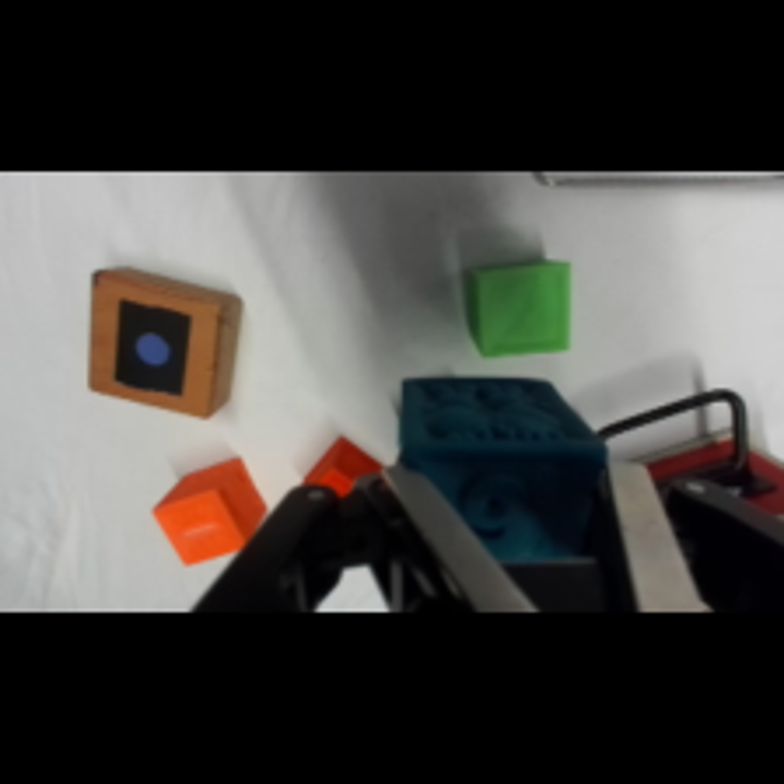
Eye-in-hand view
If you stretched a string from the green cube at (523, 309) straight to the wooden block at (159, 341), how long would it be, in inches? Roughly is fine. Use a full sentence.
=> Taking depth into account, the green cube at (523, 309) and the wooden block at (159, 341) are 10 inches apart.
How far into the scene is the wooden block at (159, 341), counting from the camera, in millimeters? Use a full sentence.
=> From the lens, the wooden block at (159, 341) is about 290 millimeters away.
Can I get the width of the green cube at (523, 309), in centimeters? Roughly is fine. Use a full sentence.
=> The estimated width of the green cube at (523, 309) is 6 centimeters.
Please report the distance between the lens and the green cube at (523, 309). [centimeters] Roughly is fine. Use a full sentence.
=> The estimated depth of the green cube at (523, 309) from the camera is 27 centimeters.
